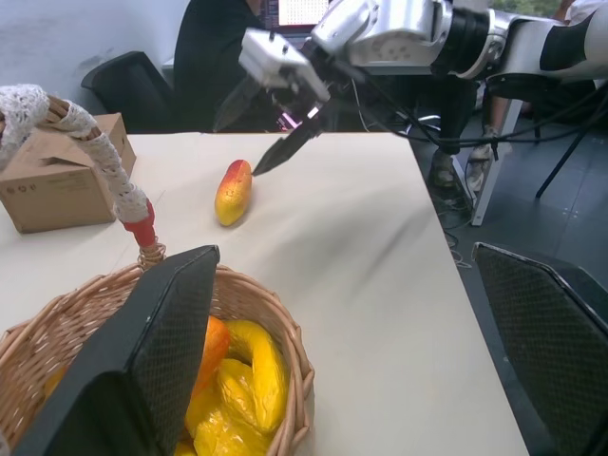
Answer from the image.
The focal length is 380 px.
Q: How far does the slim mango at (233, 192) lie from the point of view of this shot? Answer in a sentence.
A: Measured from the camera, the slim mango at (233, 192) is 50.8 centimetres away.
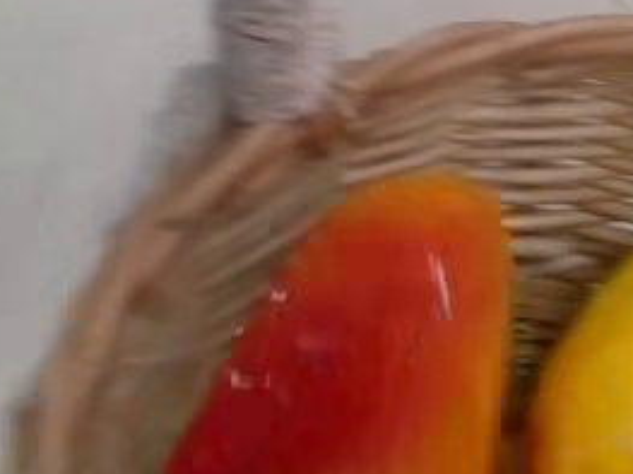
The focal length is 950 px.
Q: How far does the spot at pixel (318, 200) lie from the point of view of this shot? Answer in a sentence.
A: Measured from the camera, the spot at pixel (318, 200) is 19.5 centimetres away.
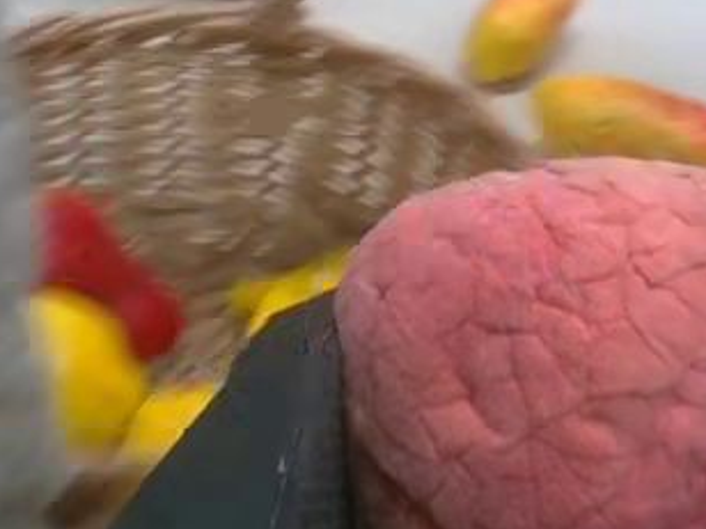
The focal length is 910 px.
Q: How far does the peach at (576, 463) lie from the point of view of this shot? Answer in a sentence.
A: Measured from the camera, the peach at (576, 463) is 7.0 centimetres away.
